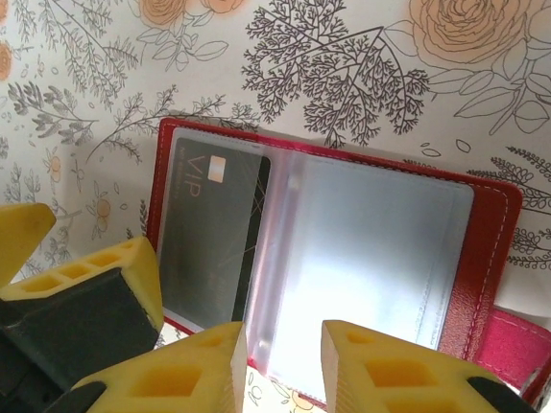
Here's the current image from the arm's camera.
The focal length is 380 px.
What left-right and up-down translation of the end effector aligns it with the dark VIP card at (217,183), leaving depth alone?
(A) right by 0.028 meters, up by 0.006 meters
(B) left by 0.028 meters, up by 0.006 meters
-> (B)
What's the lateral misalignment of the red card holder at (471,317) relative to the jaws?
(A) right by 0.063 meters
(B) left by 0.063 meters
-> (A)
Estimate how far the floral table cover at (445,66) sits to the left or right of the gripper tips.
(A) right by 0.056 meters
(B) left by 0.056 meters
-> (A)
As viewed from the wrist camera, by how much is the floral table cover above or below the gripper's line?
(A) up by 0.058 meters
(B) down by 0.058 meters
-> (A)
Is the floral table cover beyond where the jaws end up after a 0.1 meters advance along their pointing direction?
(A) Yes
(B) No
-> (B)
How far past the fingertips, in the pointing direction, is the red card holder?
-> 0.025 meters
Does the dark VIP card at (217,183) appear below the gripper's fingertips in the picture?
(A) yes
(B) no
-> (B)
